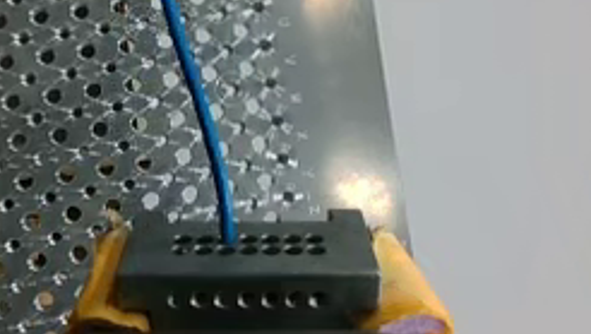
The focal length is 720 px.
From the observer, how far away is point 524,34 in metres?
0.410

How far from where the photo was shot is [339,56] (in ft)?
1.254

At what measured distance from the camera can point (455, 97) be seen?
40.3 centimetres

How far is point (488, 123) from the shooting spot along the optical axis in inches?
16.04

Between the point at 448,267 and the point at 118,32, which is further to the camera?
the point at 448,267

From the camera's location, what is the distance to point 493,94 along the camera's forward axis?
1.336ft

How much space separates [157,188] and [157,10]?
3.55 inches

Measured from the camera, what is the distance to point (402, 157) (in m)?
0.397

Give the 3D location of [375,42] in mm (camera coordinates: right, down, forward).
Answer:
(42, -66, 386)

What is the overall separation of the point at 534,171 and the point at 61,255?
0.259 m

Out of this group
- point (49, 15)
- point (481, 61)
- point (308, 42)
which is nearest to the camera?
point (49, 15)

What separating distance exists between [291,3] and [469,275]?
17.8 cm

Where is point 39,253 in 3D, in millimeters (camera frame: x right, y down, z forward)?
(-127, 43, 351)

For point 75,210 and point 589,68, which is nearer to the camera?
point 75,210

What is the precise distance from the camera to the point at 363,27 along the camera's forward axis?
0.385m

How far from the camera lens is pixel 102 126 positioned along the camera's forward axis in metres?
0.360

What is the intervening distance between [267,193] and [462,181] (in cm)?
11.0

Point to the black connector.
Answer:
(246, 260)
